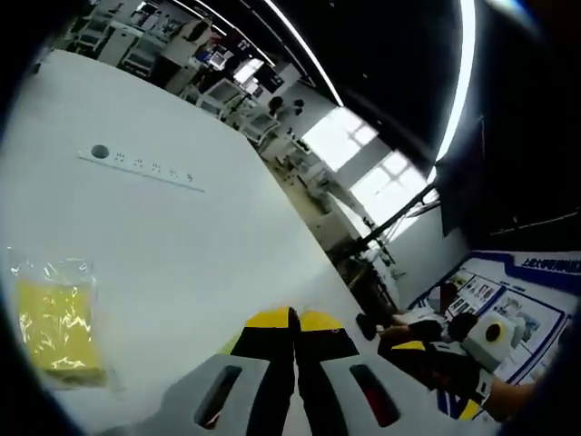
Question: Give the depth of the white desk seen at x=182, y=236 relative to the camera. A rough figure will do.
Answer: roughly 26cm

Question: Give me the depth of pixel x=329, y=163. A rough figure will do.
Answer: roughly 502cm

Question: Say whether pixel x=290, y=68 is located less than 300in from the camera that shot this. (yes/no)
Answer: yes

